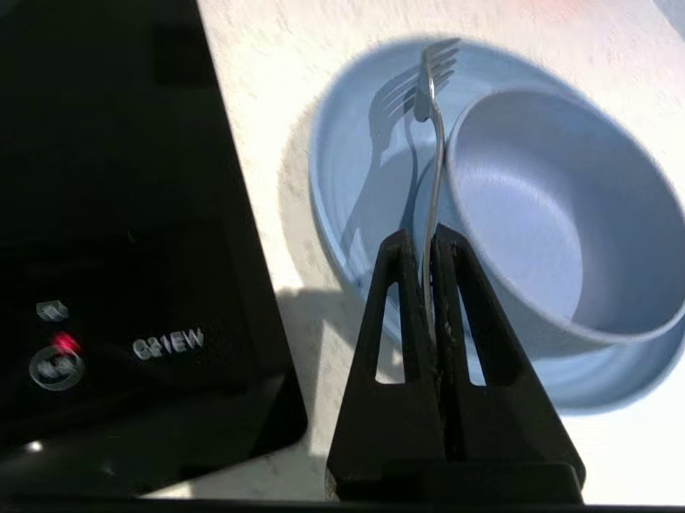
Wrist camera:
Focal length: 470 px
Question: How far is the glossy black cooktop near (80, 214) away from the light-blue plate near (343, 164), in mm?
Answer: Approx. 107 millimeters.

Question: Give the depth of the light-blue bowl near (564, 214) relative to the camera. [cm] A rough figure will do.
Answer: Approx. 23 centimeters.

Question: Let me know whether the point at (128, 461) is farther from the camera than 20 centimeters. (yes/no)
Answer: No.

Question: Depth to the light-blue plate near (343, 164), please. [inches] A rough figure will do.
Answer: Approx. 8 inches.

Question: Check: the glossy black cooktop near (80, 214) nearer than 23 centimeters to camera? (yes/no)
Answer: Yes.

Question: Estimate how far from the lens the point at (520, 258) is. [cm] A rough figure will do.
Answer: Approx. 21 centimeters.

